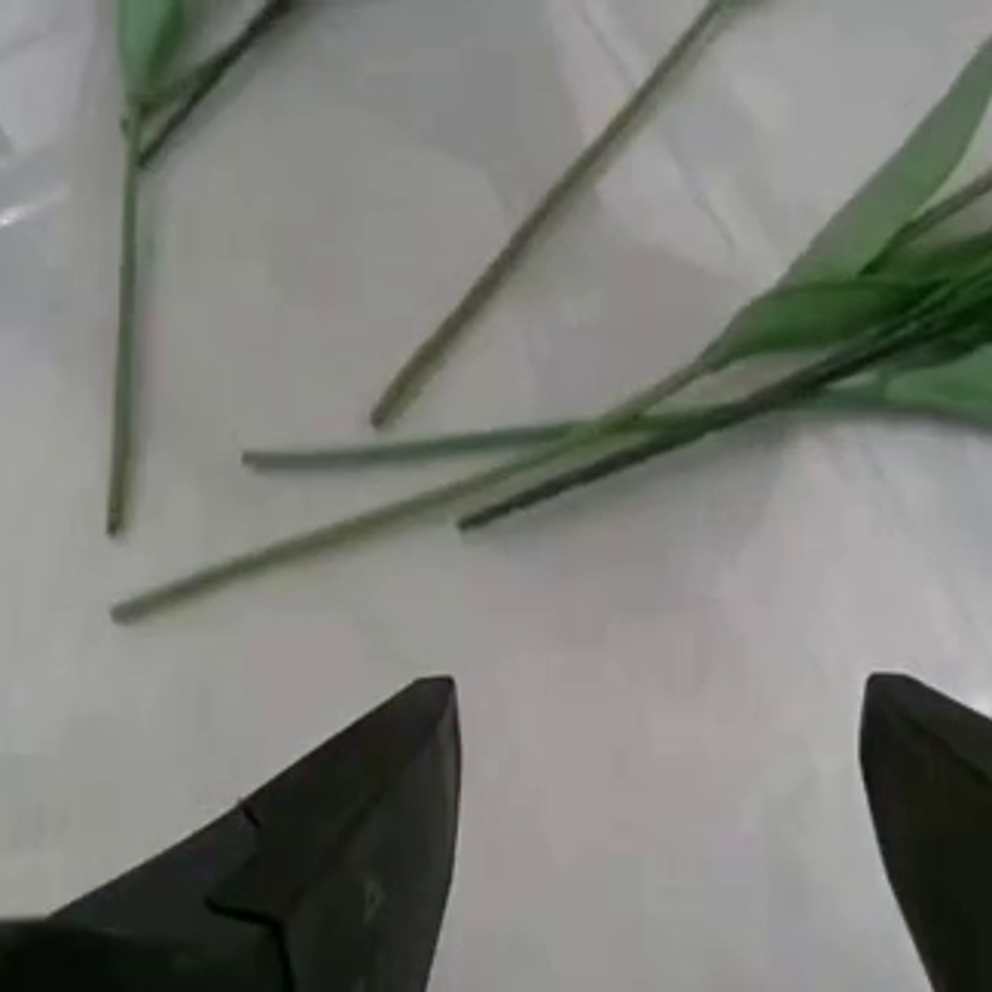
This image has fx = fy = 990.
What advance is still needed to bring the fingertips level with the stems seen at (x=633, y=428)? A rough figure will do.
16 cm in the pointing direction.
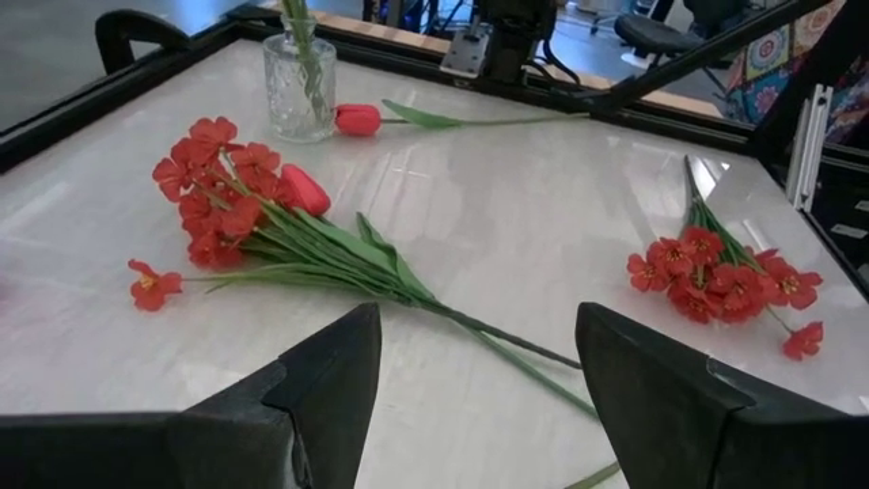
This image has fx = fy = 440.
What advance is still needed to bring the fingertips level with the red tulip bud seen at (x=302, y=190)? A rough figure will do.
22 cm in the pointing direction.
